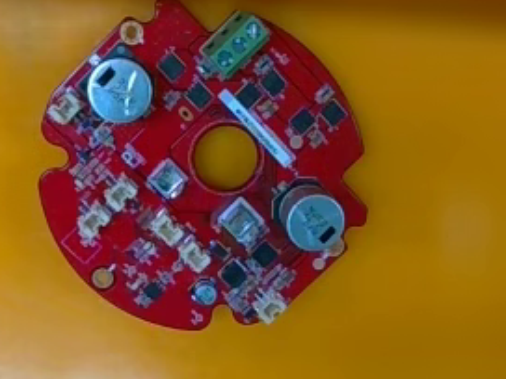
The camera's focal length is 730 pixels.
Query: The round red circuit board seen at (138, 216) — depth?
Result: From the lens, the round red circuit board seen at (138, 216) is about 21.0 cm away.
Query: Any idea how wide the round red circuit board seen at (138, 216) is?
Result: The real width of the round red circuit board seen at (138, 216) is roughly 9.1 cm.
